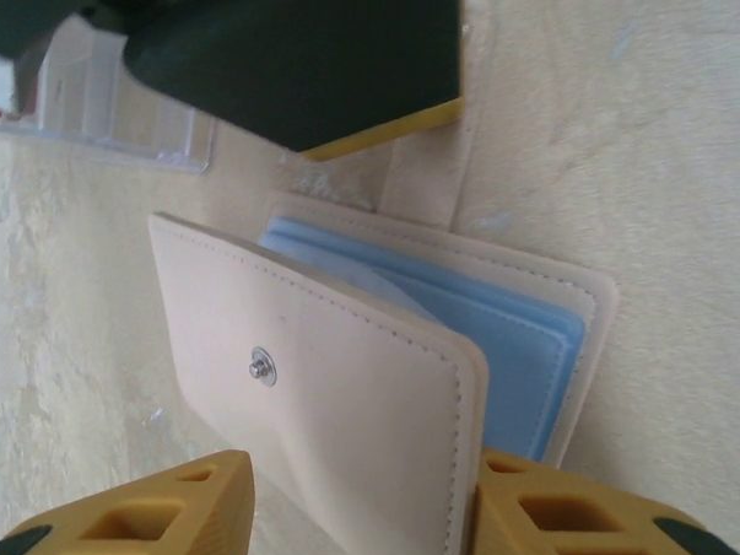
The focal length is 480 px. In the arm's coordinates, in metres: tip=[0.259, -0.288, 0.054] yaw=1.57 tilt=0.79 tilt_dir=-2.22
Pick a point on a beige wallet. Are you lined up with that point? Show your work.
Beige wallet: at (593, 308)
Where the gripper would land, going straight down: (346, 466)
Error right in the image ~ 0.036 m
Error up in the image ~ 0.031 m
Image right, in the arm's axes = (cos(yaw), sin(yaw)) = (cos(1.57), sin(1.57)) = (0.001, 1.000)
Image up, in the arm's axes = (-sin(yaw), cos(yaw)) = (-1.000, 0.001)
Move = error right * image right + error up * image up = 0.036 * (0.001, 1.000) + 0.031 * (-1.000, 0.001) = (-0.031, 0.036) m
Target = tip + move = (0.259, -0.288) + (-0.031, 0.036) = (0.228, -0.252) m
Length of the move = sqrt((-0.031)**2 + 0.036**2) = 0.048 m
Lined up (within 0.02 m)? 0.048 >= 0.02, so no
